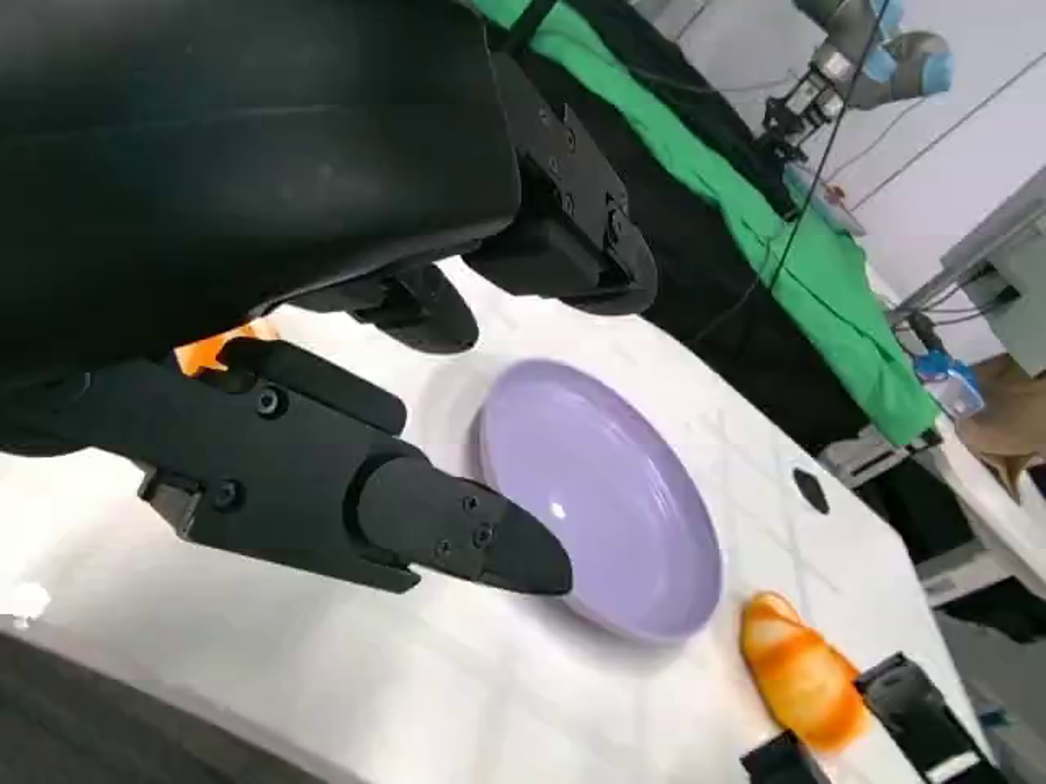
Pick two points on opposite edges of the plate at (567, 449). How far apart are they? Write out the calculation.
True span ≈ 19.5 cm
Edges: (513, 366), (692, 633)
Apparent span = √((692 − 513)² + (633 − 366)²) = 321 px
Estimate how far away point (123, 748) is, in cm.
19.3
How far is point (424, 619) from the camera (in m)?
0.289
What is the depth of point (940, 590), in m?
1.199
